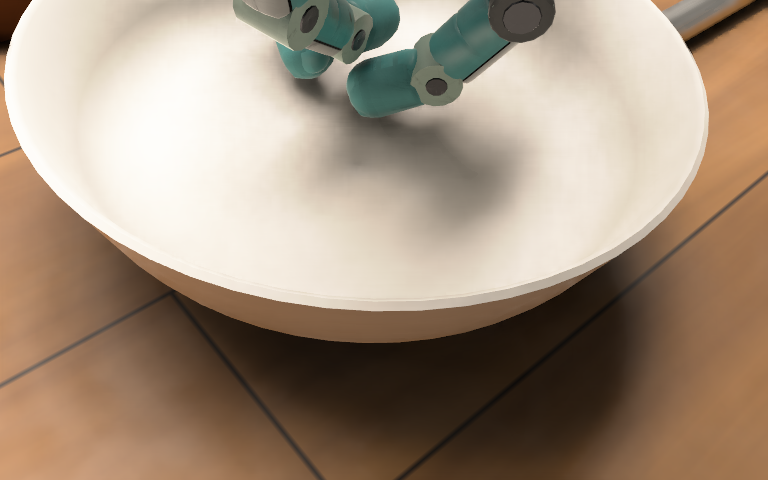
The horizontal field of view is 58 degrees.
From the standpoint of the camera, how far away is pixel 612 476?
17.0 cm

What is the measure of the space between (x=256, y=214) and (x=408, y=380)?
6.3 centimetres

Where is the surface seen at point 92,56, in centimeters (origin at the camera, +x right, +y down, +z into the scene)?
(-8.5, -5.3, 20.3)

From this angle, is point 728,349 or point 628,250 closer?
point 728,349

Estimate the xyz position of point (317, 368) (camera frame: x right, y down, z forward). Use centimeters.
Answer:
(-1.7, 3.4, 18.3)

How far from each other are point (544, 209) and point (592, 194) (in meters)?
0.01

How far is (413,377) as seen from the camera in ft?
0.60

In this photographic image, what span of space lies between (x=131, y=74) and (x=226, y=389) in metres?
0.10

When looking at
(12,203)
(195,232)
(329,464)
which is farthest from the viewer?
(12,203)

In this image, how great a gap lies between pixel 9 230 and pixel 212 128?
0.07 m

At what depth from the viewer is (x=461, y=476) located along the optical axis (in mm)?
167

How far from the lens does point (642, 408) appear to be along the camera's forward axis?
183mm

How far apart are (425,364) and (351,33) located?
0.10 metres

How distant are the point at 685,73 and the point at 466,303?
10.5 centimetres

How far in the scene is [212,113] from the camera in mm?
222

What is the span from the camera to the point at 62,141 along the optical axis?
173 mm

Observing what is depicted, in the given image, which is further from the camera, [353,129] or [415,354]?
[353,129]

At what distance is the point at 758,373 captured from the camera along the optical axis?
0.19 m

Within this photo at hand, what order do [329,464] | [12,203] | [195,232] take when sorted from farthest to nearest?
[12,203]
[195,232]
[329,464]

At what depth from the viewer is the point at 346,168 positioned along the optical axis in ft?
0.73

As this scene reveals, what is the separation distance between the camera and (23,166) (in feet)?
0.73

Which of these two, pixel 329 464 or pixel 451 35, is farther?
pixel 451 35

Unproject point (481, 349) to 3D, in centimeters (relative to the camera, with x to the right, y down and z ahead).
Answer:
(2.7, 3.0, 19.1)
